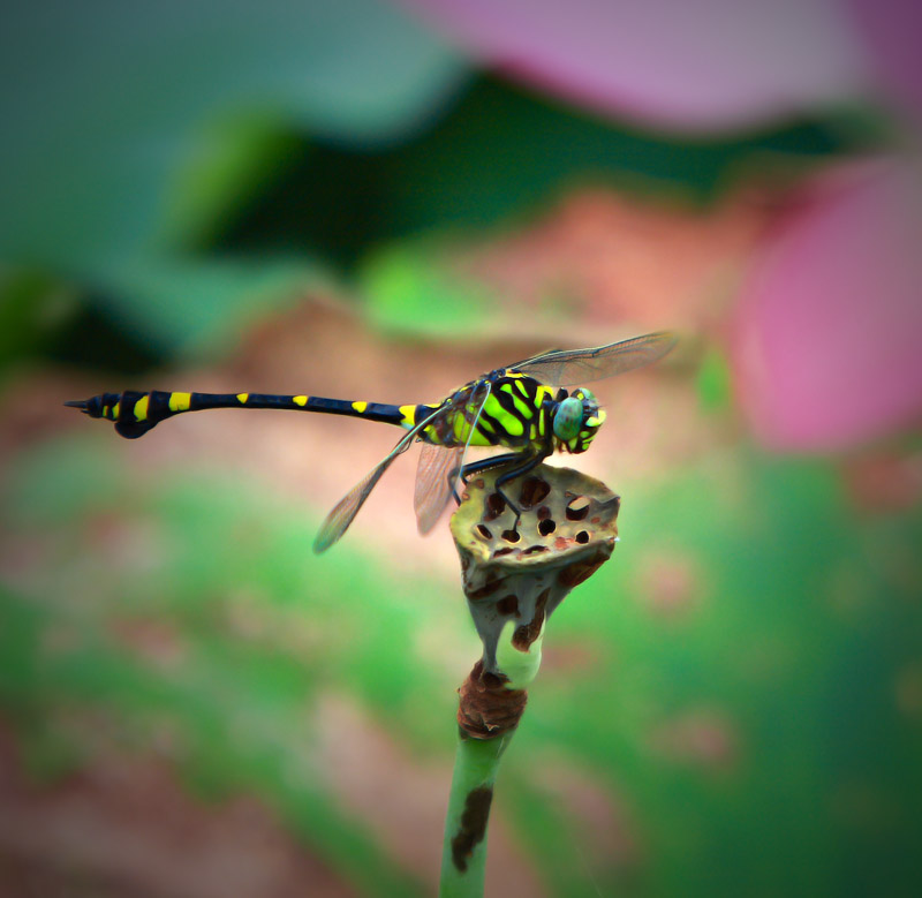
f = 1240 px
What depth would a depth sensor at the camera report for the green and black dragonfly at (443, 424)? 0.184 metres
I need to know: is pixel (263, 681) nearer the camera than the lotus seed pod at (530, 550) is? No
If I'm looking through this camera, how far away is pixel (898, 738)? 0.275 metres
Not the pixel distance, the real one: how far is the green and black dragonfly at (443, 424) from the lotus seed pod at (530, 550)? 0.042 metres
What depth does the camera see pixel (549, 529) at? 0.150 metres
